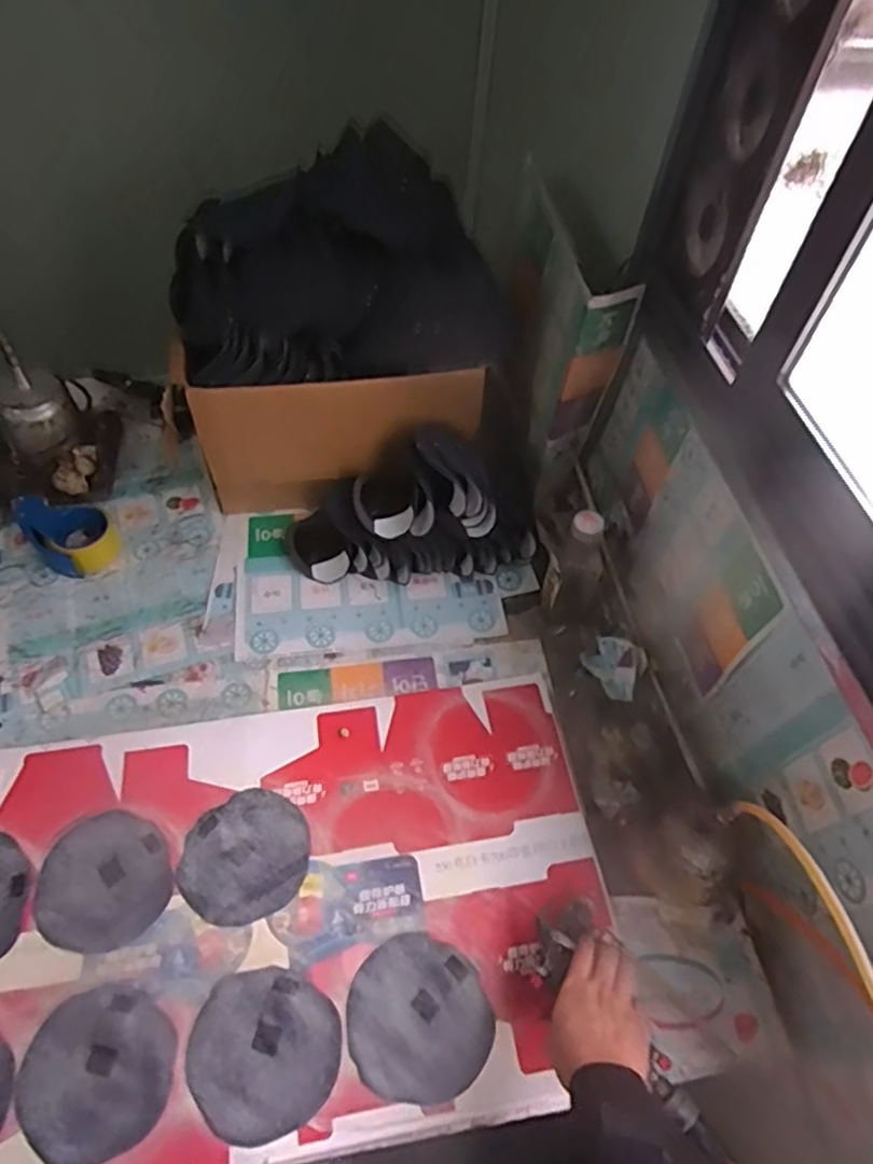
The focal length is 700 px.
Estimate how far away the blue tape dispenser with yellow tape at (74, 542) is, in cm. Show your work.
Edges: (20, 529), (121, 545)
True size ~ 15.3 cm
Size in the image = sqrt((121 - 20)**2 + (545 - 529)**2) = 102 px
Distance = focal length * true size / size in the image = 700 * 15.3 / 102 = 105.0 cm
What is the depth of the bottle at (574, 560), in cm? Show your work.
Edges: (581, 509), (570, 625)
True size ~ 15.8 cm
Size in the image = sqrt((581 - 570)**2 + (625 - 509)**2) = 117 px
Distance = focal length * true size / size in the image = 700 * 15.8 / 117 = 94.5 cm
